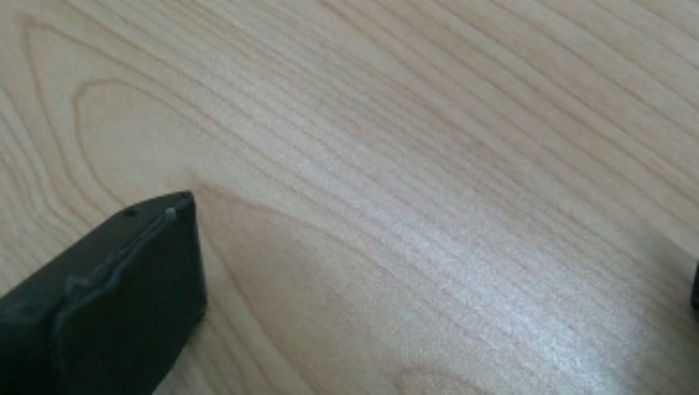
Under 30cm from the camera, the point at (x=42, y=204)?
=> yes
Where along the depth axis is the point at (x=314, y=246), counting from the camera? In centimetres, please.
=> 10.3cm
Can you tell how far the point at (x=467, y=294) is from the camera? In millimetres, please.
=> 96mm
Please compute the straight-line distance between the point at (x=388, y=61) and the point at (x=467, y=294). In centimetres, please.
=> 5.9cm
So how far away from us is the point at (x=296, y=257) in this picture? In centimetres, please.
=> 10.2cm
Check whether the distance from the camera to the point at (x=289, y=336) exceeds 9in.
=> no
